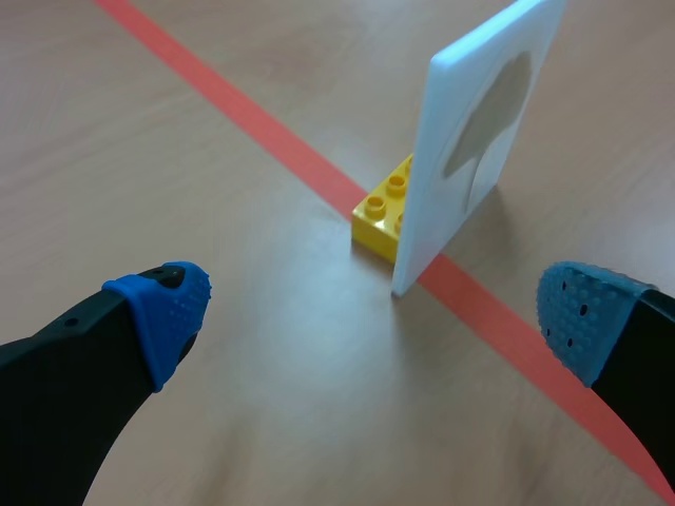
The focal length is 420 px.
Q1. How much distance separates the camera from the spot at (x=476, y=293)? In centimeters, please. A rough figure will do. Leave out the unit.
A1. 18

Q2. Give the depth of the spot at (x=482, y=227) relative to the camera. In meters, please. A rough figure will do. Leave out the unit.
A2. 0.20

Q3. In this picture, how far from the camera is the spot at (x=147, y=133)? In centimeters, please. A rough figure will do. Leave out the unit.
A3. 24

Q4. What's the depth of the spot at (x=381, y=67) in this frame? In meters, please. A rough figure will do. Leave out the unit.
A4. 0.27

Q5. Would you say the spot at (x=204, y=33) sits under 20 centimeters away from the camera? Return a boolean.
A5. false

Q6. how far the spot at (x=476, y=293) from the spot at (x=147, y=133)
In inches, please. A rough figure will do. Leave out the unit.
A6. 8

